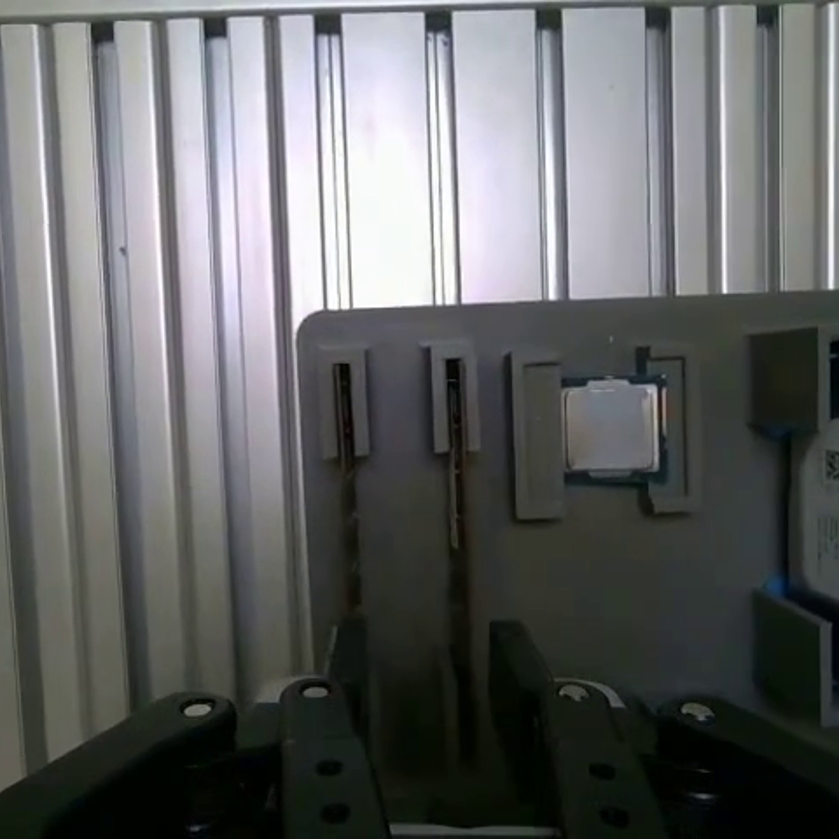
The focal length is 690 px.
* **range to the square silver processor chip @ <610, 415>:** 23.4 cm
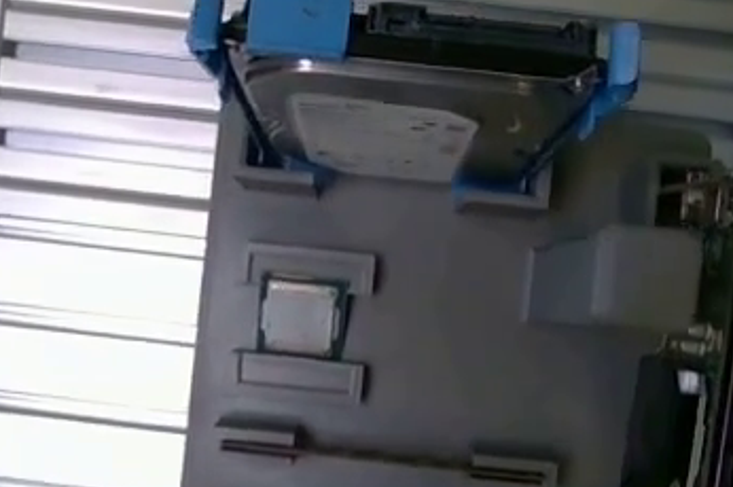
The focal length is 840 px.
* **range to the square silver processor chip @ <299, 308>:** 35.5 cm
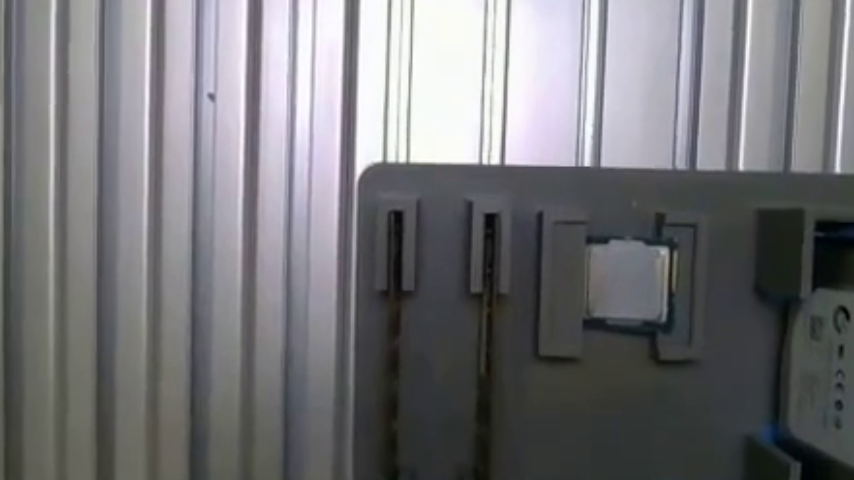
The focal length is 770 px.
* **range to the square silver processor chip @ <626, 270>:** 29.7 cm
